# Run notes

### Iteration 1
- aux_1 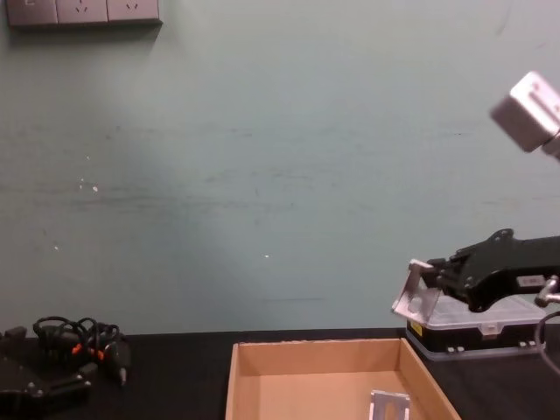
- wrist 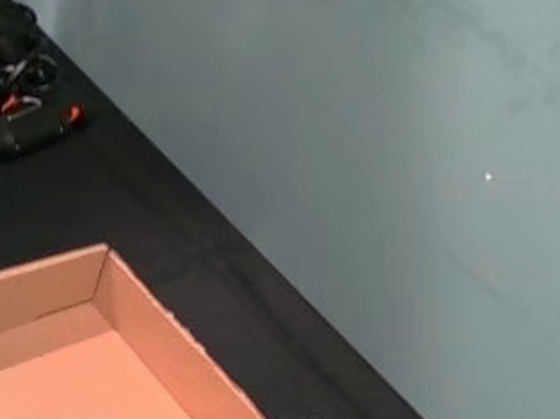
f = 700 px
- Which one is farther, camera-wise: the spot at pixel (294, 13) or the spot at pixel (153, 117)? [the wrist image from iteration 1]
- The spot at pixel (153, 117)

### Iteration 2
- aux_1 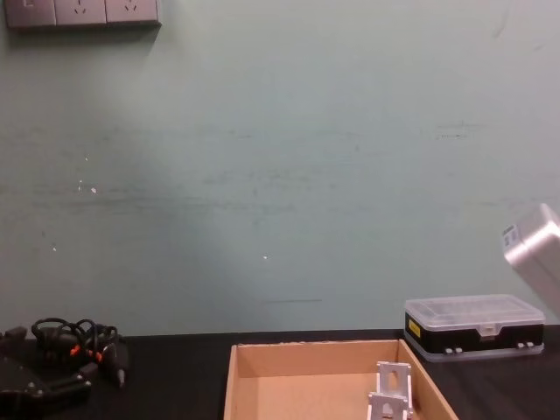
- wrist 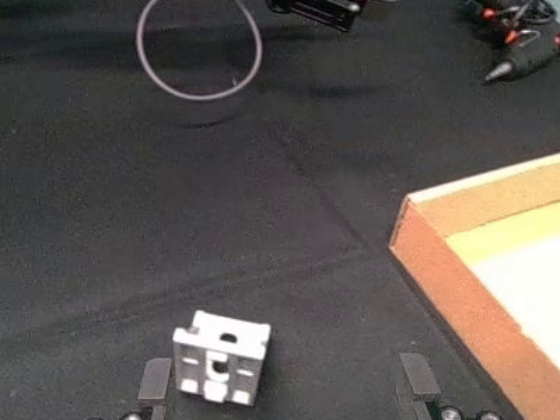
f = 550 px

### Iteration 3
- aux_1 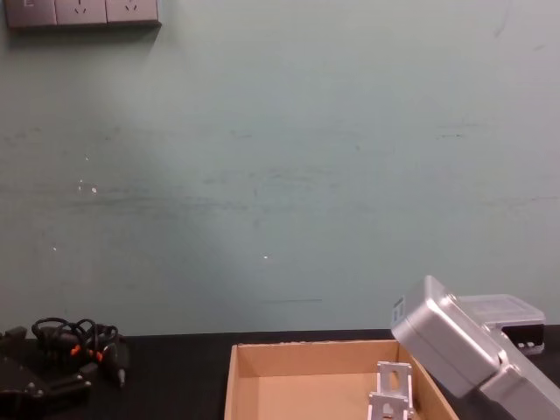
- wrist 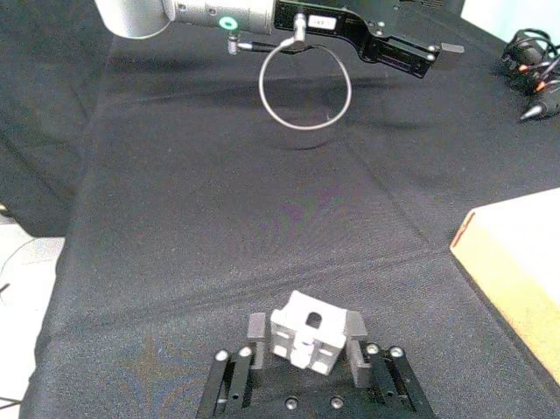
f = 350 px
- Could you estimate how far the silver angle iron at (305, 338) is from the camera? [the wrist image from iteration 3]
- 15.4 centimeters
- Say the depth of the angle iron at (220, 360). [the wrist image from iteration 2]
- 21.0 centimeters
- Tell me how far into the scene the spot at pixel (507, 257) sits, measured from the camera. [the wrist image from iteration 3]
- 19.8 centimeters
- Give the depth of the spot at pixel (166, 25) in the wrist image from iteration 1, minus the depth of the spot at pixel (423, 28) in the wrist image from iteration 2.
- 40.3 centimeters
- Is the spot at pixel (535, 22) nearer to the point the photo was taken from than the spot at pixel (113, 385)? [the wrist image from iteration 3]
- No
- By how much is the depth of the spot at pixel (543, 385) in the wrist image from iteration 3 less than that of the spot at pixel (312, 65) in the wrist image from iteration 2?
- 26.8 centimeters
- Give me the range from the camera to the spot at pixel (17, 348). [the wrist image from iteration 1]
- 34.7 centimeters
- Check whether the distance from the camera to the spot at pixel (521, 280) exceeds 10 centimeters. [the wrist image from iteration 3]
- Yes
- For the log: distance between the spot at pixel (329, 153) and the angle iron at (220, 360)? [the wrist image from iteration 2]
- 19.4 centimeters
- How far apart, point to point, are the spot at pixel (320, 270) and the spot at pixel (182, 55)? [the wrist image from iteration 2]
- 23.1 centimeters
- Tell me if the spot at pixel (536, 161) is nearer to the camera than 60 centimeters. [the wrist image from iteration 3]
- Yes
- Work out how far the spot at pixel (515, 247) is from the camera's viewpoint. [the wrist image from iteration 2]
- 32.8 centimeters
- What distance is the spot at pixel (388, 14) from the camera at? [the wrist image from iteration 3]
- 26.0 centimeters
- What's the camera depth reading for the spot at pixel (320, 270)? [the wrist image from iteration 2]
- 29.7 centimeters
